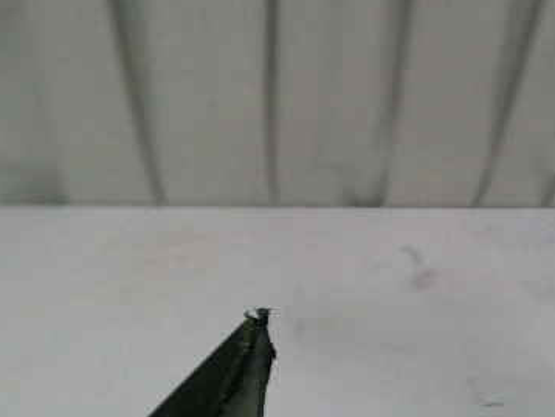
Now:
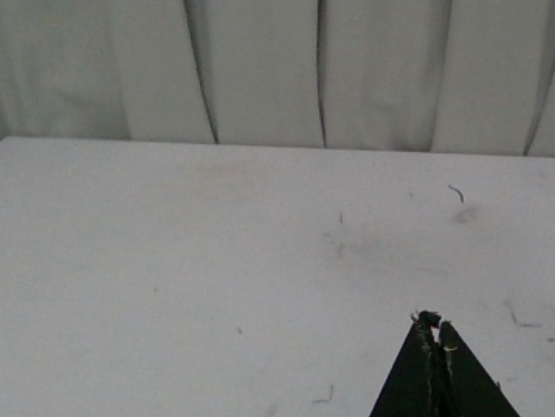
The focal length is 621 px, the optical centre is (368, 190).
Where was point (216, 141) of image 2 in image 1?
[160, 204]
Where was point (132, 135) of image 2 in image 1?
[68, 200]
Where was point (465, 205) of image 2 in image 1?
[422, 268]
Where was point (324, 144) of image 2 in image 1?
[275, 203]
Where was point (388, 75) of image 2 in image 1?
[339, 135]
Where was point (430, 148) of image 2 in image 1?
[382, 202]
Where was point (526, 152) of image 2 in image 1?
[476, 204]
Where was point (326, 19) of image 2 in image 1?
[275, 83]
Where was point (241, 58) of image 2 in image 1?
[186, 121]
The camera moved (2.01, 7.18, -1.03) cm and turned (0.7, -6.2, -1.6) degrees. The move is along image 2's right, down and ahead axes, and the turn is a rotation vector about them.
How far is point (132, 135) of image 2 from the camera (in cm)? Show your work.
Match in image 1: (68, 200)
Lens distortion: small
With the camera's turn undone = (68, 200) rotated by (-0.7, 6.2, 1.6) degrees = (147, 200)
Parallax in y = 200 - 135 = 65 px
Pixels from centre = 200 - 190 = 10 px
Depth = (focal length * move down - pixels from centre * move ahead) / parallax = (621 * 7.18 - 10 * (-1.03)) / 65 = (4458.78 - (-10.3)) / 65 = 4469.08 / 65 = 68.8 cm
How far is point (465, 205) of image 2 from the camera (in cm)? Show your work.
Match in image 1: (422, 268)
Lens distortion: small
With the camera's turn undone = (422, 268) rotated by (-0.7, 6.2, 1.6) degrees = (488, 279)
Parallax in y = 279 - 205 = 74 px
Pixels from centre = 279 - 190 = 89 px
Depth = (focal length * move down - pixels from centre * move ahead) / parallax = (621 * 7.18 - 89 * (-1.03)) / 74 = (4458.78 - (-91.67)) / 74 = 4550.45 / 74 = 61.5 cm
